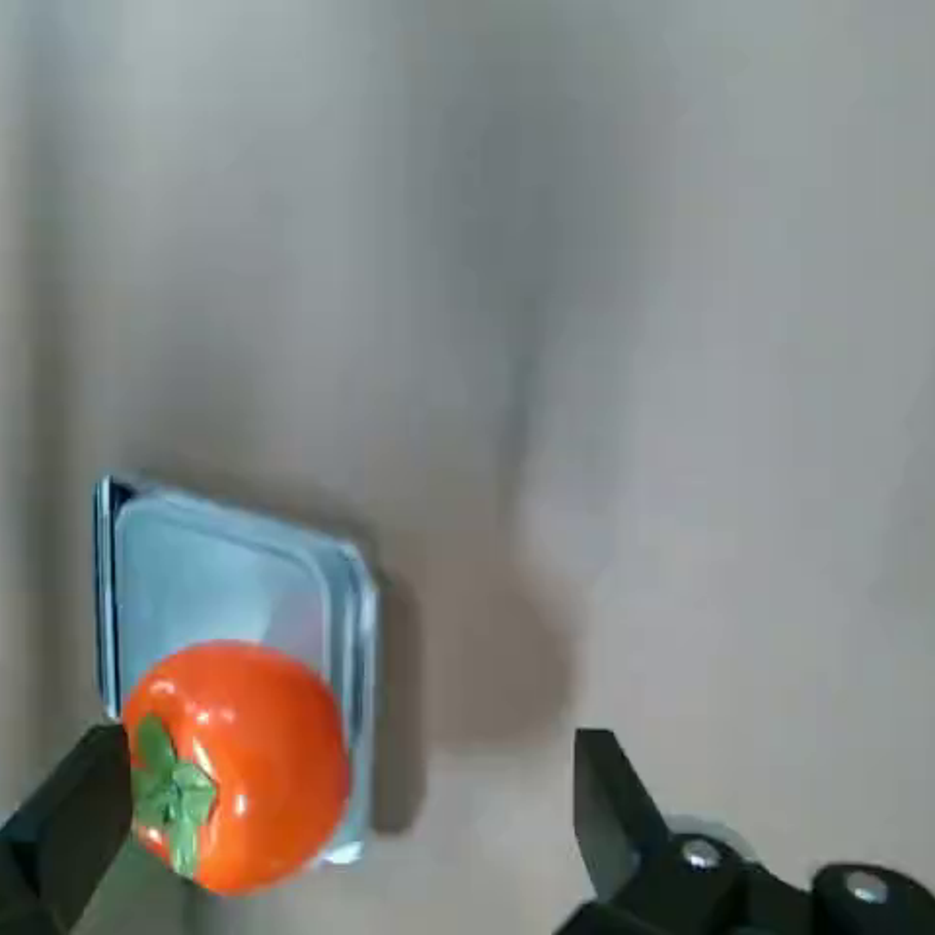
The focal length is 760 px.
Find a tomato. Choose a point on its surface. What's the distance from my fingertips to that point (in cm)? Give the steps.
Where the fingertips would meet: pixel (356, 735), depth ≈ 15.6 cm
Tomato: pixel (232, 725), depth ≈ 24.7 cm
Ahead = object depth − fingertip depth = 24.7 − 15.6 = 9.1 cm
Right of the fingertips ≈ -4.6 cm
Down from the fingertips ≈ 2.9 cm
Total distance = √(ahead² + right² + down²) = √(9.1² + (-4.6)² + 2.9²) = 10.6 cm
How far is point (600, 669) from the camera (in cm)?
26.5
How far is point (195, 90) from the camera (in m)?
0.352
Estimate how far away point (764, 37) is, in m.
0.209
